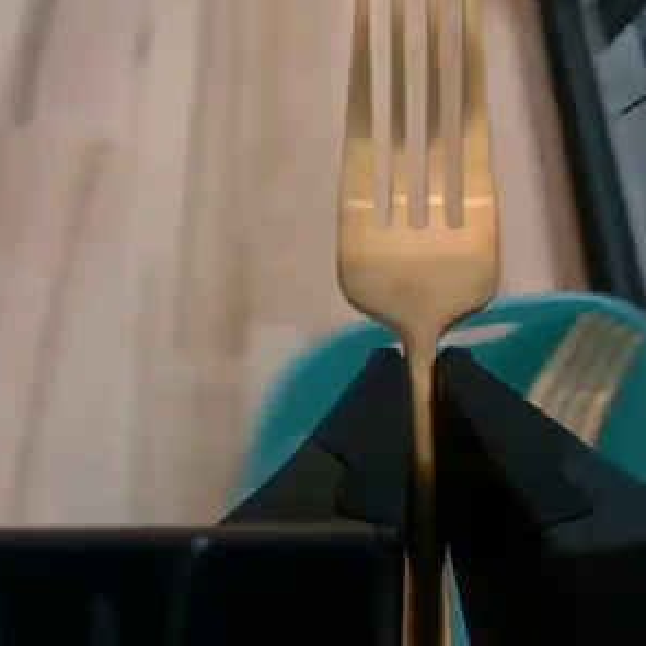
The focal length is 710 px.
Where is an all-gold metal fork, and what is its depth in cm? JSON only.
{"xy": [417, 272], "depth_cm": 12.6}
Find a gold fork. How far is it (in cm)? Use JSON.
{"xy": [572, 393], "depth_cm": 22.4}
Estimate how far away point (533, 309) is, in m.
0.225
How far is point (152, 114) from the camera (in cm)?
28.7
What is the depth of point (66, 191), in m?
0.261
